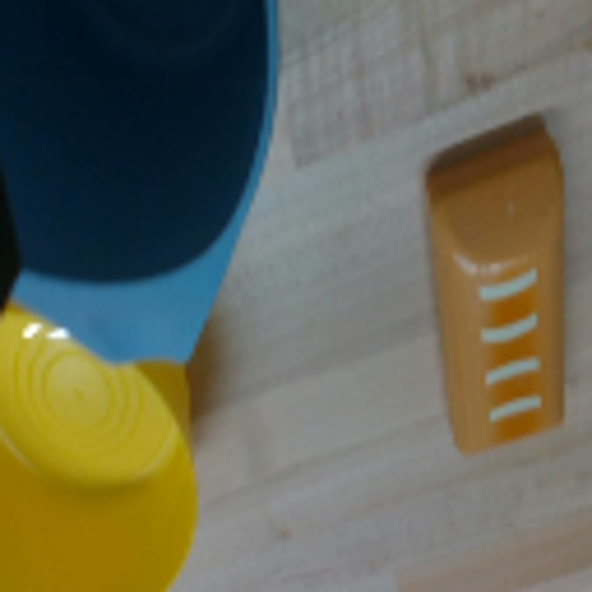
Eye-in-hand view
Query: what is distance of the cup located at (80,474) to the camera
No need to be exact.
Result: ~0.27 meters
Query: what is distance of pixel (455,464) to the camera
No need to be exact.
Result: ~0.27 meters
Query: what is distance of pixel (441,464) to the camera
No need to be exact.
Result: ~0.27 meters
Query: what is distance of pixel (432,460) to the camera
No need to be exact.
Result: ~0.27 meters
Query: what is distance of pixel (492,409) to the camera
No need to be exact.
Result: ~0.23 meters
